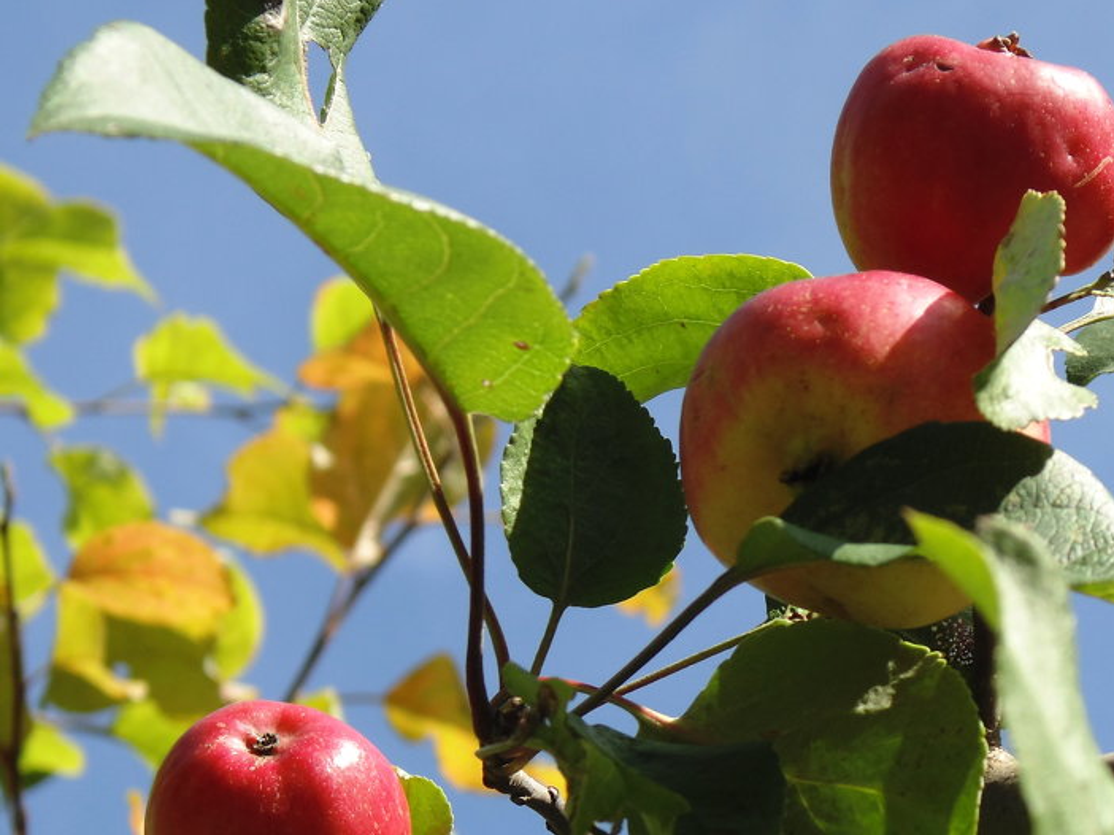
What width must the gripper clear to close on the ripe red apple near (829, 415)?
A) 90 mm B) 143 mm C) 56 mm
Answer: C
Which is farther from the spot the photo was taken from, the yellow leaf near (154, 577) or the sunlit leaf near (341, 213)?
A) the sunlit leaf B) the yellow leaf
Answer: B
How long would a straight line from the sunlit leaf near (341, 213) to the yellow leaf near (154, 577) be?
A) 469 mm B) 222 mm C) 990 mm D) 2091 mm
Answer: A
